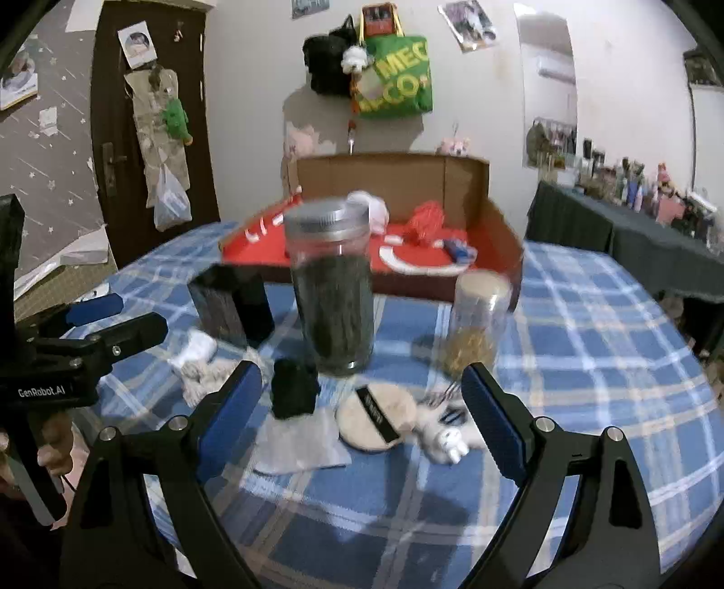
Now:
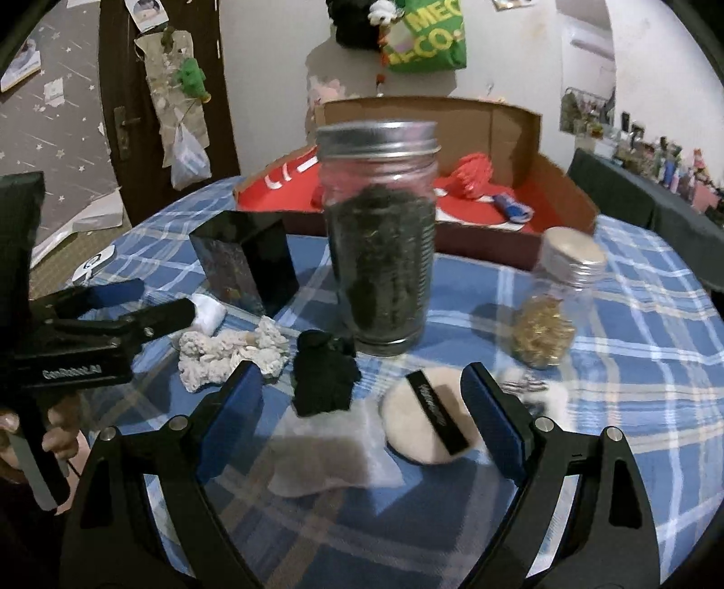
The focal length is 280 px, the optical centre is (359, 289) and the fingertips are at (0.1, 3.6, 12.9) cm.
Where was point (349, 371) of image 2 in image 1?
[312, 386]
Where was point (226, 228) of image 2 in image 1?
[217, 279]
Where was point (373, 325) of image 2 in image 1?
[331, 354]
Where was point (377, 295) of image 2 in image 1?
[331, 332]
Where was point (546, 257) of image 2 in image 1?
[459, 298]
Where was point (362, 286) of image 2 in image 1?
[320, 326]
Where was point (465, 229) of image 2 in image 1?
[408, 277]
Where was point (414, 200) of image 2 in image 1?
[354, 262]
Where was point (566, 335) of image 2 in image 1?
[489, 356]
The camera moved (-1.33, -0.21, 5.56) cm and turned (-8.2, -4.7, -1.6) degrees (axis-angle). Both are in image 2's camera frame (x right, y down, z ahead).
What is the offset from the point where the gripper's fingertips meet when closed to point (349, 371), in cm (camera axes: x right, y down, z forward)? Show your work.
In image 1: (312, 386)
Lens distortion: too large to triangulate
Estimated depth ≈ 13.0 cm
Right of the camera = (x - centre x) × depth / focal length = (349 - 359) × 13.0 / 280 = -0.5 cm
Down from the camera = (y - centre y) × depth / focal length = (371 - 289) × 13.0 / 280 = 3.8 cm
From the fingertips = (right, down, depth) - fingertips = (-0.5, 3.8, 13.0) - (0.1, 3.6, 12.9) = (-0.6, 0.2, 0.1) cm
Between the fingers? yes
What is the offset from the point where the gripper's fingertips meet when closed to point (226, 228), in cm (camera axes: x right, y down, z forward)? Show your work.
In image 1: (217, 279)
Lens distortion: too large to triangulate
Estimated depth ≈ 17.5 cm
Right of the camera ≈ -9.2 cm
Down from the camera ≈ -4.2 cm
From the fingertips = (right, down, depth) - fingertips = (-9.2, -4.2, 17.5) - (0.1, 3.6, 12.9) = (-9.3, -7.8, 4.6) cm
Between the fingers? no
